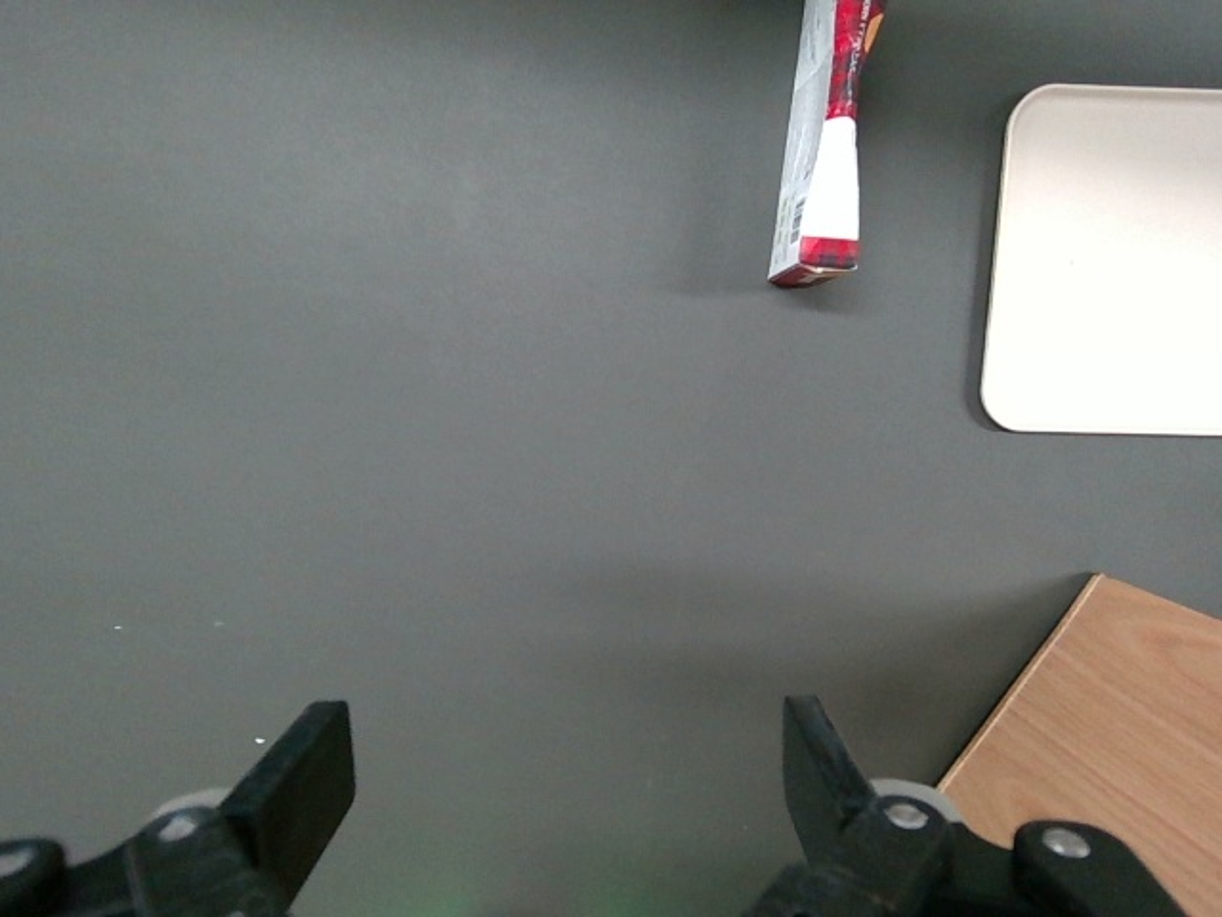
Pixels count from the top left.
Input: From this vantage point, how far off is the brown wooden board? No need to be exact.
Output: 0.51 m
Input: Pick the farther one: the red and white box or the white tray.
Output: The white tray
